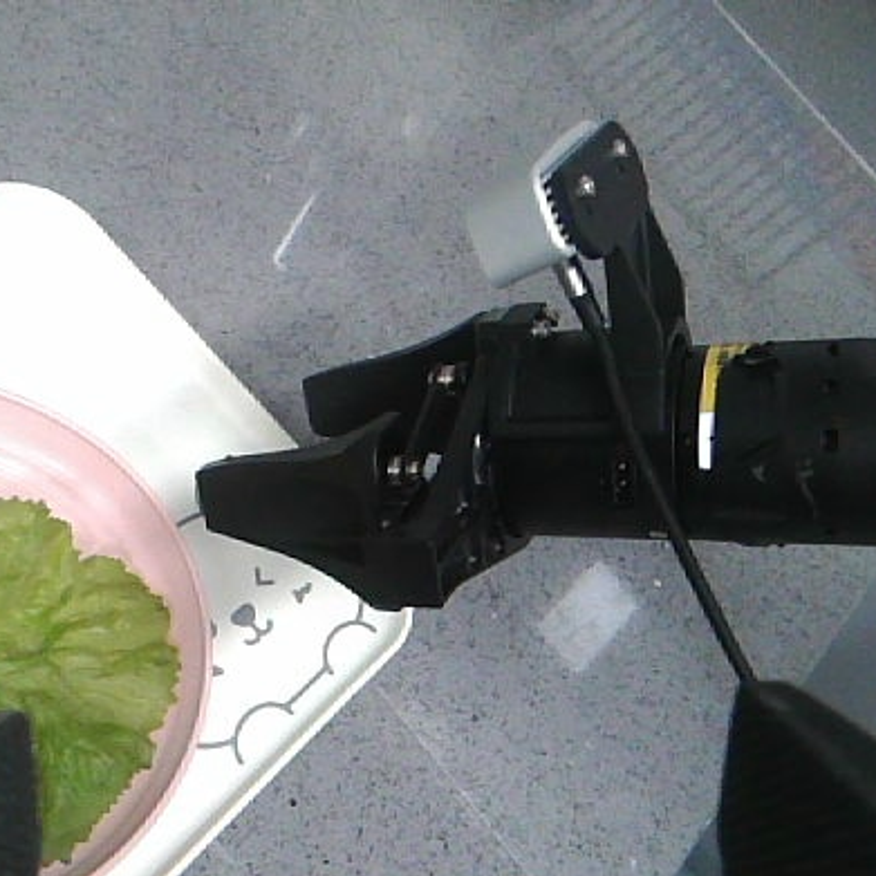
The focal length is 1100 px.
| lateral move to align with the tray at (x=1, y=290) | 148mm to the left. |
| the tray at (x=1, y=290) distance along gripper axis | 356mm. |
